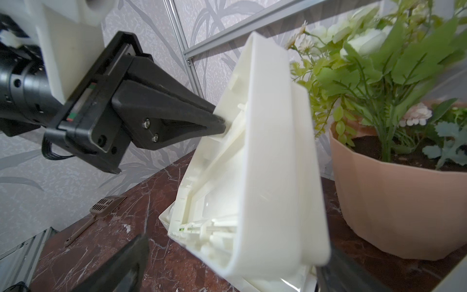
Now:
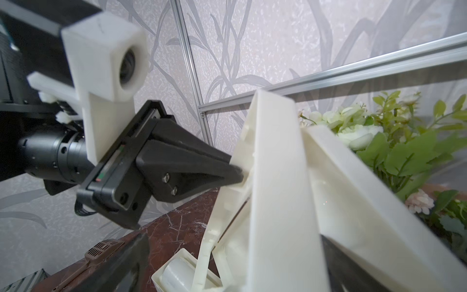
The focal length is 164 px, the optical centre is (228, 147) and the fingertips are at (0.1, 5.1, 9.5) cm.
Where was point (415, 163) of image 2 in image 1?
[425, 66]
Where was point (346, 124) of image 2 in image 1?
[355, 32]
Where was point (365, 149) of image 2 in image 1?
[377, 51]
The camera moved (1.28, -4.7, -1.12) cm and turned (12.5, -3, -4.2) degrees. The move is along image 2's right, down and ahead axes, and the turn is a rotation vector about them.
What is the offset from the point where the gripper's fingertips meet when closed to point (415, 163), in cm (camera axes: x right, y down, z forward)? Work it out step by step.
Same point in image 1: (425, 66)
Lens distortion: small, but non-square pixels can throw off triangulation
Depth by eye ≈ 20.0 cm
Right of the camera ≈ 22.9 cm
Down from the camera ≈ 1.8 cm
From the fingertips = (right, down, depth) − fingertips = (22.9, 1.8, 20.0) − (0.1, 5.1, 9.5) = (22.8, -3.3, 10.5) cm
Is that point where the fingertips would close? no
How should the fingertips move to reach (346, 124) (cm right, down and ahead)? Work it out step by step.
Same point in image 1: (355, 32)
Lens distortion: small, but non-square pixels can throw off triangulation
Depth by eye ≈ 23.4 cm
Right of the camera ≈ 16.9 cm
Down from the camera ≈ -3.0 cm
From the fingertips = (right, down, depth) − fingertips = (16.9, -3.0, 23.4) − (0.1, 5.1, 9.5) = (16.8, -8.1, 13.9) cm
Is that point where the fingertips would close? no
